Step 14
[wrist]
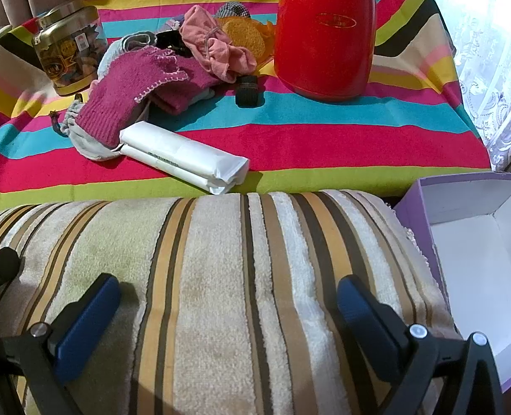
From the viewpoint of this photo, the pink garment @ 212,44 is 26.1 centimetres away.
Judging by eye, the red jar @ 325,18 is 21.4 centimetres from the camera.
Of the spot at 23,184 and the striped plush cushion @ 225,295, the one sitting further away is the spot at 23,184.
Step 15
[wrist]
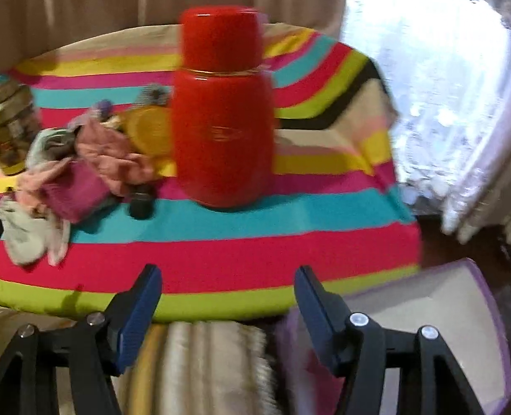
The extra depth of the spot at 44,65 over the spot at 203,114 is 21.5 centimetres.
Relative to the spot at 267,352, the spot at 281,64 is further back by 34.8 centimetres.
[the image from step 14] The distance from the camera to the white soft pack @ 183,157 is 21.3 centimetres.
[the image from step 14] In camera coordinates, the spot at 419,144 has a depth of 26.7 centimetres.
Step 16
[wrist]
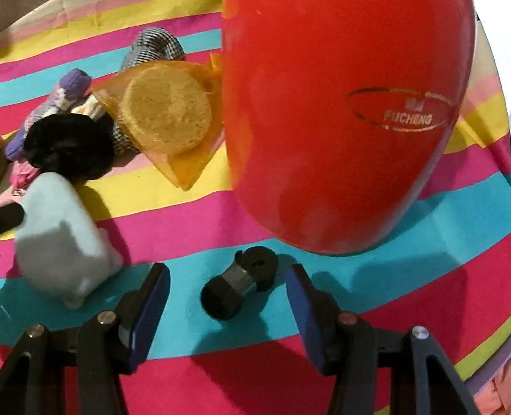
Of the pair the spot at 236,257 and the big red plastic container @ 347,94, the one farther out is the spot at 236,257.
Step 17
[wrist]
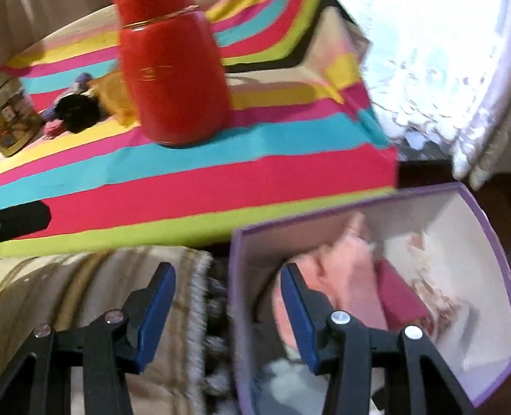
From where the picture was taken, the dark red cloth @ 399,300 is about 23.3 centimetres away.
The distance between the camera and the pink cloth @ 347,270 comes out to 21.7 centimetres.
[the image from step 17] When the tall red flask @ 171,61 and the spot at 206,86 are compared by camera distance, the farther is the spot at 206,86.
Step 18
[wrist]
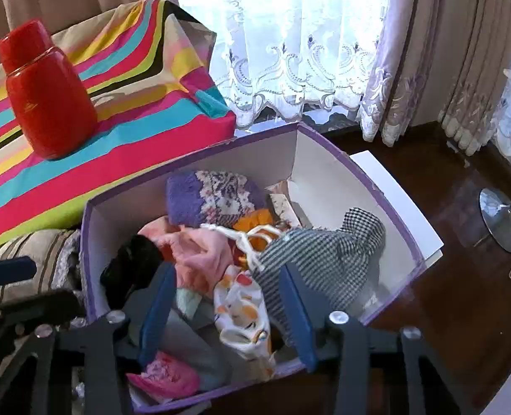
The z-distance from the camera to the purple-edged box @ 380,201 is 26.2 centimetres.
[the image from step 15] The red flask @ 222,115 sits 23.1 centimetres from the camera.
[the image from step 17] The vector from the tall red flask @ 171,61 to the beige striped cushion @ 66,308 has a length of 24.9 centimetres.
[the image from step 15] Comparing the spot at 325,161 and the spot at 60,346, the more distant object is the spot at 325,161.
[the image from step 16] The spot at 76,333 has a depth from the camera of 6.6 centimetres.
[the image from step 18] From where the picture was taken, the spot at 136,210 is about 29.8 centimetres away.
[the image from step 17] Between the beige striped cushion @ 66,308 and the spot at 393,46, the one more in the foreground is the beige striped cushion @ 66,308.
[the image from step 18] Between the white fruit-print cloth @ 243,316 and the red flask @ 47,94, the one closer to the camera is the white fruit-print cloth.
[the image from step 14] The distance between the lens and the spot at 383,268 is 12.1 centimetres.
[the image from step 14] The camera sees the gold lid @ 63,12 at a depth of 24.0 centimetres.
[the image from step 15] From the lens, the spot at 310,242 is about 29.9 centimetres away.
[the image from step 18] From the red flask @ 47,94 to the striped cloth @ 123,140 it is 14.4 centimetres.
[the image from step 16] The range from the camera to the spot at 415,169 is 9.5 centimetres.
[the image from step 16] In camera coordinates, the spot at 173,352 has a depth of 12.7 centimetres.
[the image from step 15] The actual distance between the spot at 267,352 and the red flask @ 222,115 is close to 22.7 centimetres.
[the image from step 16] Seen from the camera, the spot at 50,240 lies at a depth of 14.0 centimetres.
